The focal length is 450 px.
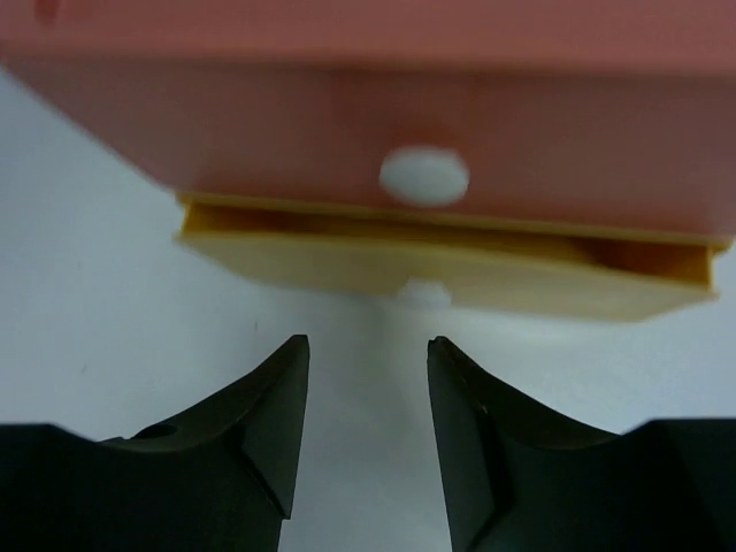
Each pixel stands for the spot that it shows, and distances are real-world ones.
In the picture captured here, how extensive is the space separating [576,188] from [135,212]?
23.0 centimetres

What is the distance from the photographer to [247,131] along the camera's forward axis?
108 mm

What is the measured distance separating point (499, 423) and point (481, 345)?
0.134 meters

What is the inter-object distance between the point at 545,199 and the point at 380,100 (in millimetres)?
54

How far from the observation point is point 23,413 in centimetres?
22.6

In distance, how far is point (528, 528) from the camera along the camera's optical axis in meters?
0.062

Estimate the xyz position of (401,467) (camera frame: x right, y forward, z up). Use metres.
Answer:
(0.011, 0.200, -0.082)

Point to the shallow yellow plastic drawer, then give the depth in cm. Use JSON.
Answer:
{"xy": [345, 262], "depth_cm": 16.6}

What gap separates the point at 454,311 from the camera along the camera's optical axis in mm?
214

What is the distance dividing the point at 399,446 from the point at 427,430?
1.4 centimetres

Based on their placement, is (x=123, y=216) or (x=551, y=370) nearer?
(x=551, y=370)

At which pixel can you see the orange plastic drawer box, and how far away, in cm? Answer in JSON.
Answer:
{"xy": [288, 104], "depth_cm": 9.5}

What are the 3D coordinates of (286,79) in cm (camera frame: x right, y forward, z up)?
(-1.7, 8.8, 3.9)

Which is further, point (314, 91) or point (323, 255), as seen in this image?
point (323, 255)

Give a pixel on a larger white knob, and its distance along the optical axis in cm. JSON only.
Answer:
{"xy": [424, 175], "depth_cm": 10.2}

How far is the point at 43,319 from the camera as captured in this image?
239 millimetres

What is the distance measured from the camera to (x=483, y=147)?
3.92 inches

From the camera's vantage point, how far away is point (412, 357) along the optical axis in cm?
21.1

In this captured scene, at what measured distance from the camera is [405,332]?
21.5 cm

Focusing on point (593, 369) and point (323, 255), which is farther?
point (593, 369)
